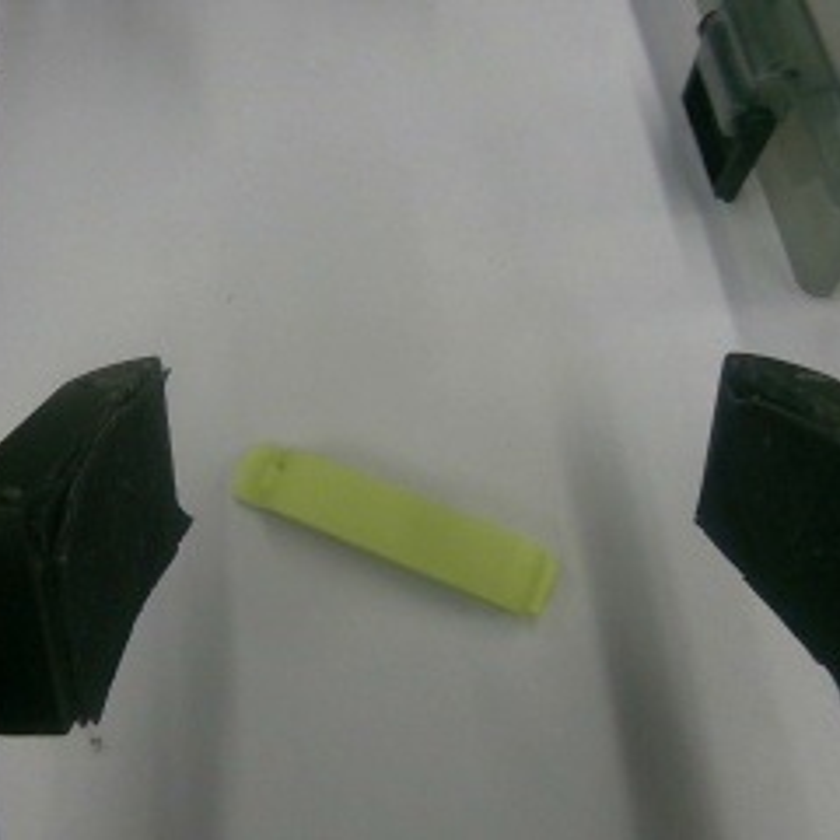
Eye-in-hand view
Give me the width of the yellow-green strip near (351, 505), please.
1.2 centimeters
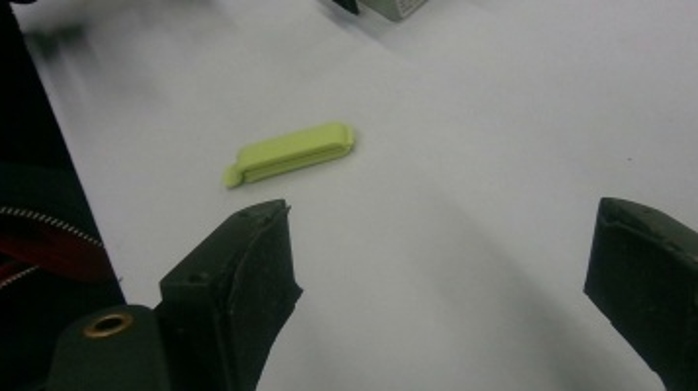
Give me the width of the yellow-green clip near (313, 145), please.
1.5 centimeters
